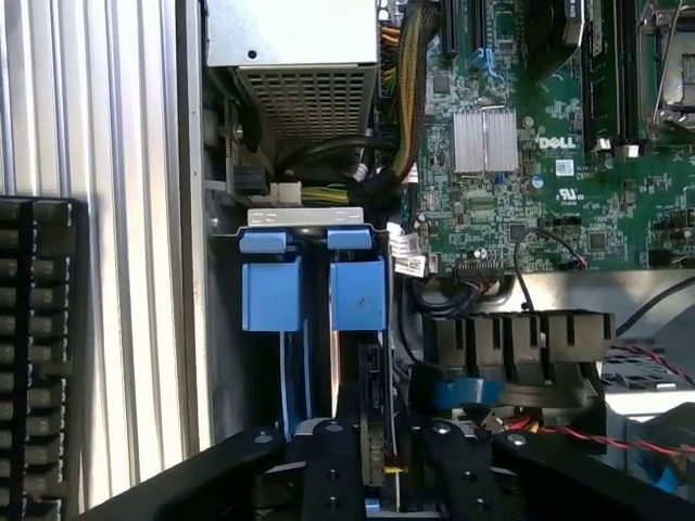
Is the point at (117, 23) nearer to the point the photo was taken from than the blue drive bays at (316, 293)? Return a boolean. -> false
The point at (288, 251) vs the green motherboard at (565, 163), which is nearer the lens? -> point at (288, 251)
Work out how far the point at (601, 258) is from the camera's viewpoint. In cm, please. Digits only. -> 30.7
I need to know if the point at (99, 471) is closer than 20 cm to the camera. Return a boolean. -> false
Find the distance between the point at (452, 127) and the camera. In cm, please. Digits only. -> 29.7
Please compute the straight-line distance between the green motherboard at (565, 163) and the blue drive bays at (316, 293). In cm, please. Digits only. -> 22.0
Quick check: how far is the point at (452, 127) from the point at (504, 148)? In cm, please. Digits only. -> 3.9
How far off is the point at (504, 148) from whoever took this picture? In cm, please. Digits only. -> 29.5
